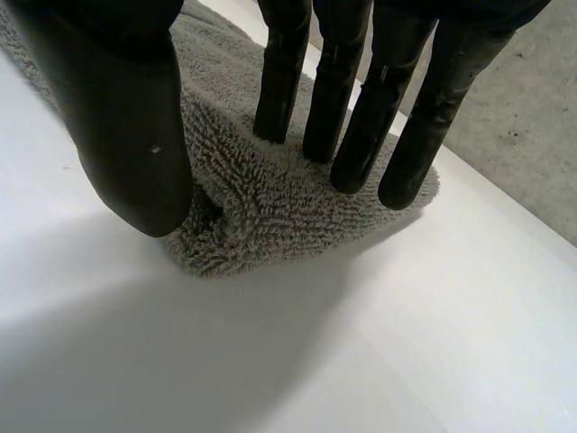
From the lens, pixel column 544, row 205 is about 22in away.
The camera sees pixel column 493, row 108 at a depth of 22in.
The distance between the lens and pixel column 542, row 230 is 20in.
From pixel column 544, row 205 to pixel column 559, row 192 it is 1in.
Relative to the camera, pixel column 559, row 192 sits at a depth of 21in.
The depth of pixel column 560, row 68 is 20in.
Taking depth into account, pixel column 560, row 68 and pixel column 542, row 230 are 9in apart.
